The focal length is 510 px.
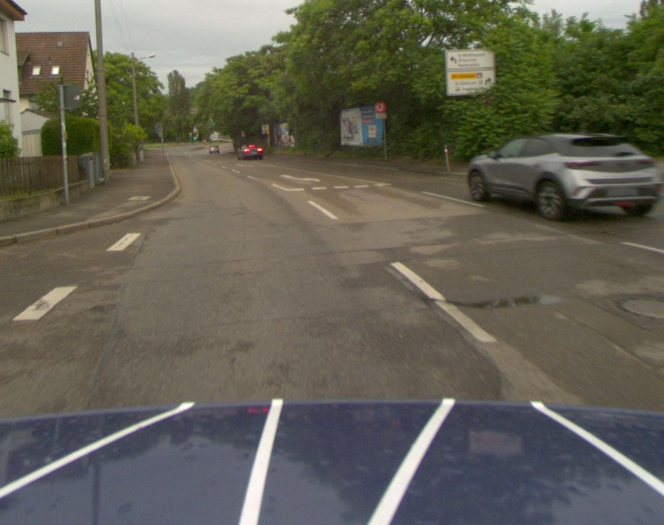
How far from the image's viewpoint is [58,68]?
3672cm

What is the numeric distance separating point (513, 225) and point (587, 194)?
4.49ft

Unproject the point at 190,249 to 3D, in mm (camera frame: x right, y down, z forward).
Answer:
(-2302, -204, 8087)

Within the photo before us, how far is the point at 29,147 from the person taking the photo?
68.3 feet

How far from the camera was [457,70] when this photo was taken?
1985 cm

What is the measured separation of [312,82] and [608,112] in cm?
1417

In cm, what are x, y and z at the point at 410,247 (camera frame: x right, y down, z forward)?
(110, -26, 776)

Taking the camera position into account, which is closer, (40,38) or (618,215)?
(618,215)

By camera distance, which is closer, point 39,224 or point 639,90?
point 39,224

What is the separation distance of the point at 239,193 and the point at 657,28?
82.2ft

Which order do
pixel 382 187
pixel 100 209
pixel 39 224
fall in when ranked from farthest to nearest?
pixel 382 187
pixel 100 209
pixel 39 224

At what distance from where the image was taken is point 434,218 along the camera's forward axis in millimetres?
10254

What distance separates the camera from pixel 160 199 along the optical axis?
1386 cm

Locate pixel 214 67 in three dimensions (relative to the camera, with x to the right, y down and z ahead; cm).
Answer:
(-1739, -2822, 6919)

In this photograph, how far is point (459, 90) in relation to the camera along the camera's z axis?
2007cm

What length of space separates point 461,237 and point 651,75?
751 inches

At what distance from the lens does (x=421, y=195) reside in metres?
13.7

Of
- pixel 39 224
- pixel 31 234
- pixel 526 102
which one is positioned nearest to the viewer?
pixel 31 234

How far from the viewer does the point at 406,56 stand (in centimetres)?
2169

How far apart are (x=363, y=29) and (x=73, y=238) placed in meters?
17.3

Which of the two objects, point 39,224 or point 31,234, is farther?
point 39,224

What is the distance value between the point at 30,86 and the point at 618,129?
1542 inches

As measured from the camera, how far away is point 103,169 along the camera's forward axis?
1800 cm
